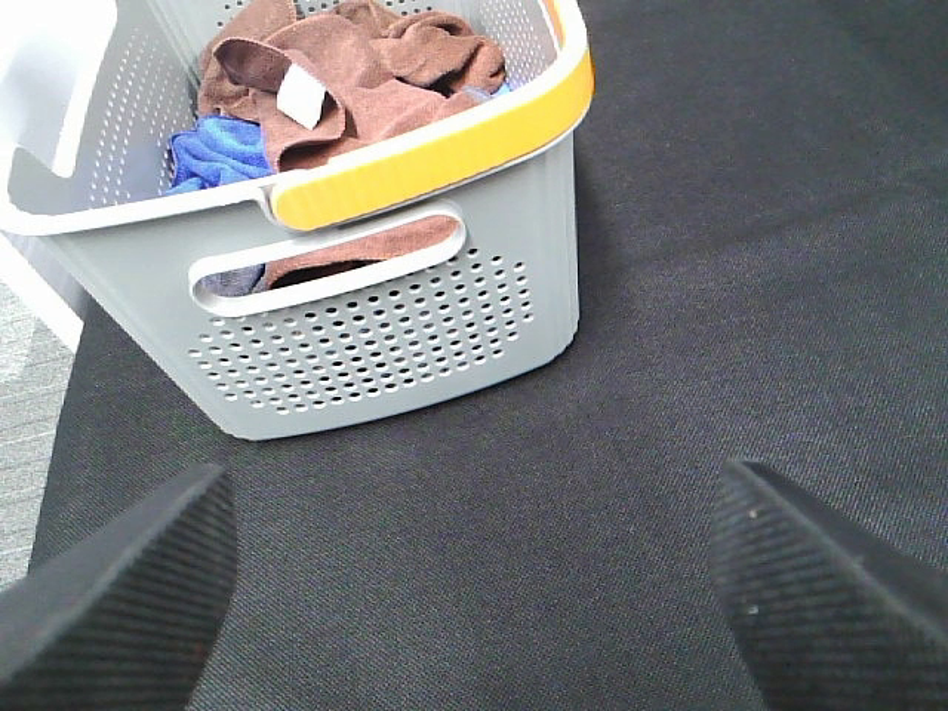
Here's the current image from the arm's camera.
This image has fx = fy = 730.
how much to move the arm left or right and up or down so it lines up with the blue cloth at pixel x=215, y=153
Move the gripper 16.5 cm left and 0.4 cm up.
How far are the fingers' ends from the grey perforated basket at pixel x=387, y=328?
That's about 25.2 cm.
What forward distance along the approach axis separates the fingertips from the blue cloth at pixel x=215, y=153?
39.9 cm forward.
